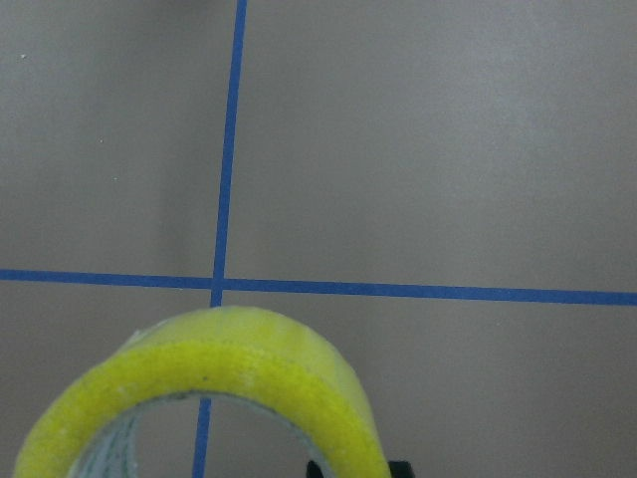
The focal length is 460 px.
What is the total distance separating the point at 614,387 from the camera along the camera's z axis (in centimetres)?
33.6

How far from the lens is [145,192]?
0.43m

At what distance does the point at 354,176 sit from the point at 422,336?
0.476 ft

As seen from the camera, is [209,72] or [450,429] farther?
[209,72]

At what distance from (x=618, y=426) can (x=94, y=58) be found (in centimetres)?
56.6

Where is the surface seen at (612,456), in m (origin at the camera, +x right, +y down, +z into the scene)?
(0.210, 0.157, 0.327)

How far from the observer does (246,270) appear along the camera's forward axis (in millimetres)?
398

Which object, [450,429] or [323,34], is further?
[323,34]

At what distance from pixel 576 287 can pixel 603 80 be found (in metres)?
0.18

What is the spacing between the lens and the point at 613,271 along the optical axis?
0.35 m

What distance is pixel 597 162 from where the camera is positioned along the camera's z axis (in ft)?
1.21

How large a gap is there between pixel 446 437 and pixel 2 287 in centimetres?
41.7

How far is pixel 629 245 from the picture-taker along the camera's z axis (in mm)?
354

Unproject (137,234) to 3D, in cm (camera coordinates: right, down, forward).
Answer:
(-16.6, -0.3, 42.1)

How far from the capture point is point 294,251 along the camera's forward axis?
394mm

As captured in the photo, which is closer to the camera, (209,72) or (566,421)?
(566,421)

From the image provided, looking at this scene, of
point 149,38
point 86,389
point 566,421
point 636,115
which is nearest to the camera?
point 86,389

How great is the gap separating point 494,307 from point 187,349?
309 mm

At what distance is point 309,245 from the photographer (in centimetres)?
39.3

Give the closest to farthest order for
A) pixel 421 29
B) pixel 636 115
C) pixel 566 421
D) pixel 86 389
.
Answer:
pixel 86 389 < pixel 566 421 < pixel 636 115 < pixel 421 29

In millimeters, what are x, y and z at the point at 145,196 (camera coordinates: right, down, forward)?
(-161, -38, 427)

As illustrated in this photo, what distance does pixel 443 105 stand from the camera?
400mm

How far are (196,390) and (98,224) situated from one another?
37.5 cm
